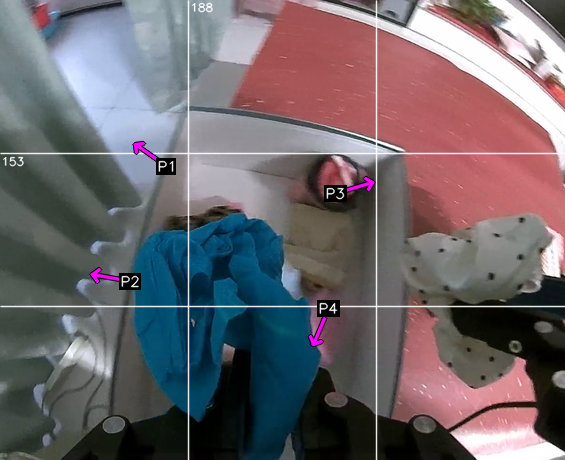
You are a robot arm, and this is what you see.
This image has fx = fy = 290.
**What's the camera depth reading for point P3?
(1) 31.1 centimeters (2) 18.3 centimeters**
(1)

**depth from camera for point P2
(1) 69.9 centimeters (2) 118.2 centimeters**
(1)

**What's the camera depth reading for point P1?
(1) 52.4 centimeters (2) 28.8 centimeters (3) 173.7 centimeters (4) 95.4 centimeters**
(4)

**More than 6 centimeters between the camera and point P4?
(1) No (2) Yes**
(2)

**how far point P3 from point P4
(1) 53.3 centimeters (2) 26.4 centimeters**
(2)

